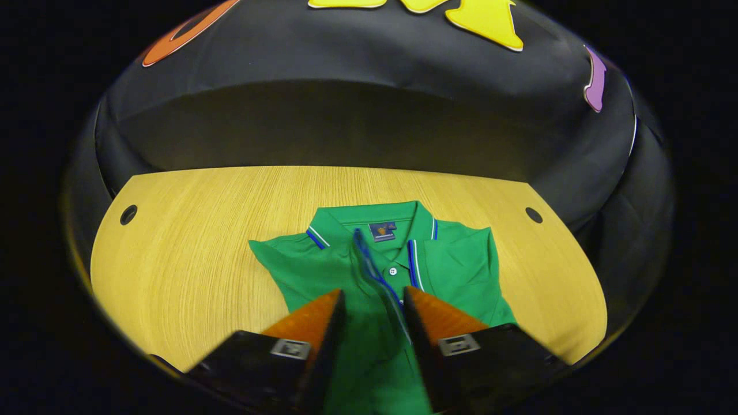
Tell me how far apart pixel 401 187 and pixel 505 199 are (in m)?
0.246

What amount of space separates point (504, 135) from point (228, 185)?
1.620ft

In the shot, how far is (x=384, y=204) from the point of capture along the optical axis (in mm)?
242

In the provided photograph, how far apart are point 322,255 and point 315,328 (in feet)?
0.340

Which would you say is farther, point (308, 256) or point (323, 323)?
point (308, 256)

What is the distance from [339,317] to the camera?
10.7 centimetres

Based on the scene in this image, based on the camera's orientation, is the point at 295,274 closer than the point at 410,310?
No

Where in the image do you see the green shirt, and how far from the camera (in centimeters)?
(461, 265), 18.8 centimeters

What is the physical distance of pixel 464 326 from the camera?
70 millimetres

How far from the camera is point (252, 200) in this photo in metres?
0.216

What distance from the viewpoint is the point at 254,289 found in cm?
14.2

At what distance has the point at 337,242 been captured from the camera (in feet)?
0.632

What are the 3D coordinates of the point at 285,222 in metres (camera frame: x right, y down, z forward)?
(-0.099, 0.016, 0.205)

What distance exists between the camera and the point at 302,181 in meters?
0.258

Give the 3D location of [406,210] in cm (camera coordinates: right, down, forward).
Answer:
(5.0, 0.0, 24.2)

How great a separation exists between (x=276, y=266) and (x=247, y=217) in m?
0.089

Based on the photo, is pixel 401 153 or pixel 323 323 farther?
pixel 401 153

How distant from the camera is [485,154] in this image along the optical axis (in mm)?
299
